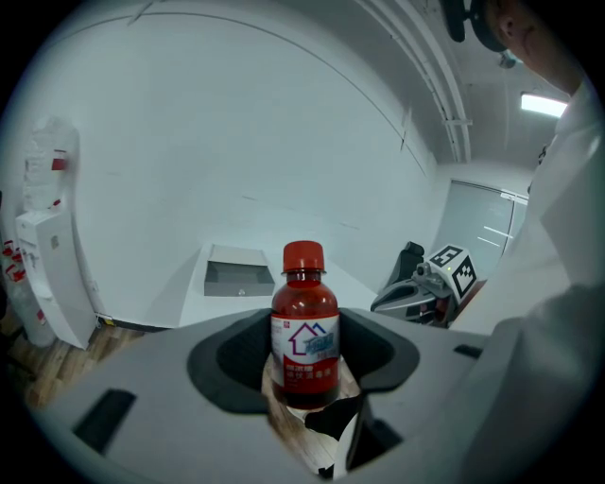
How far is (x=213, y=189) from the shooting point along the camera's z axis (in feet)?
1.891

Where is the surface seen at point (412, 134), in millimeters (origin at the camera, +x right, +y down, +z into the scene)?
(1137, -1132, 1066)

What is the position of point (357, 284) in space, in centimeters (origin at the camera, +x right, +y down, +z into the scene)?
(31.0, 24.3, 77.9)

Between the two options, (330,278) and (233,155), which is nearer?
(233,155)

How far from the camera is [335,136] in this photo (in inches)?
29.84

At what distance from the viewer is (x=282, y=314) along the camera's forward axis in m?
0.079

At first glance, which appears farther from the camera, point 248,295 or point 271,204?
point 271,204

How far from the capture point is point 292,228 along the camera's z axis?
2.809 ft

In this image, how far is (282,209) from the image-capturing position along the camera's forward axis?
78.3cm

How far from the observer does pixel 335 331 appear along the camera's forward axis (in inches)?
3.05

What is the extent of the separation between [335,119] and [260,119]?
18.28 inches

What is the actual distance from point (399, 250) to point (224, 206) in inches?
77.87

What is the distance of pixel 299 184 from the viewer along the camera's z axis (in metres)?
0.777

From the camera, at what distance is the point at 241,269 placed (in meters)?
0.487

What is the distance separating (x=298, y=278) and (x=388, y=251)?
1770mm

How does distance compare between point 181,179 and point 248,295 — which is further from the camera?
point 181,179

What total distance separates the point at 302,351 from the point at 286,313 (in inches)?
0.94

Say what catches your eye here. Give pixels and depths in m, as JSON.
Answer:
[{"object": "small bottle", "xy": [304, 326], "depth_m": 0.072}]
